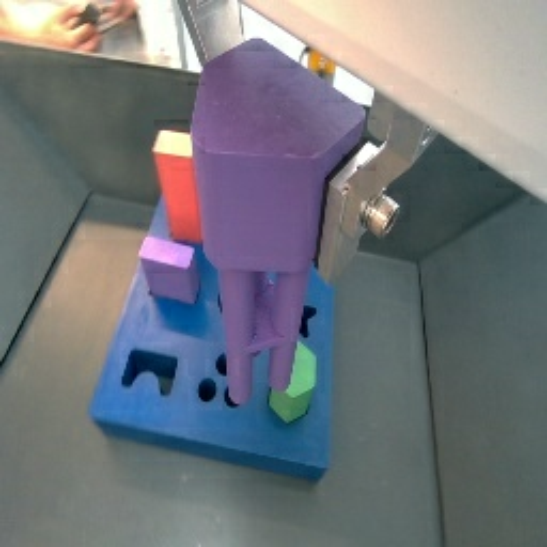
Query: the camera and the point at (x=383, y=276) less than 90 centimetres apart? Yes or no?
Result: yes
Query: the camera and the point at (x=298, y=481) less than 23 centimetres apart? Yes or no?
Result: no
Query: the camera and the point at (x=334, y=520) less than 20 centimetres apart? Yes or no?
Result: no
Query: the camera and the point at (x=152, y=353) less than 65 centimetres apart? Yes or no?
Result: yes
Query: the camera and the point at (x=244, y=488) less than 80 centimetres apart? Yes or no?
Result: yes
Query: the camera and the point at (x=496, y=396) less than 70 centimetres apart? Yes or no?
Result: yes
